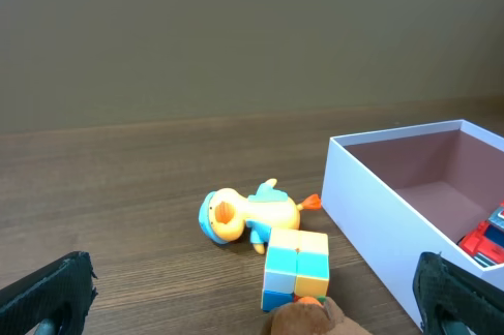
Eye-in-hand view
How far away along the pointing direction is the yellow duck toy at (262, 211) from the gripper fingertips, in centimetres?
The yellow duck toy at (262, 211) is 19.6 centimetres ahead.

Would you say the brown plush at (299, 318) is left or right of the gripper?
right

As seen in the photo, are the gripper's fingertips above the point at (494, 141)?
No.

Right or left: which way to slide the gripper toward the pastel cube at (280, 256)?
Right, judging by the image.

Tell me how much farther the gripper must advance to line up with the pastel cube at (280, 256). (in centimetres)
13.1 centimetres or so.

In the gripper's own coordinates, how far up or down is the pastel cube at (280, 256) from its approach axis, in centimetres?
For the arm to point straight at the pastel cube at (280, 256), its up/down shift in the tool frame is 12.1 centimetres down.

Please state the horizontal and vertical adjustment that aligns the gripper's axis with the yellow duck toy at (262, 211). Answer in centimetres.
Aligning the claw with the yellow duck toy at (262, 211) in the tool frame takes 0.7 centimetres right and 12.5 centimetres down.

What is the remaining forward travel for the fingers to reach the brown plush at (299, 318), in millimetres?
69 millimetres.

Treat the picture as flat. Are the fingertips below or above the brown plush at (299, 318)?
In the picture, the fingertips are above the brown plush at (299, 318).

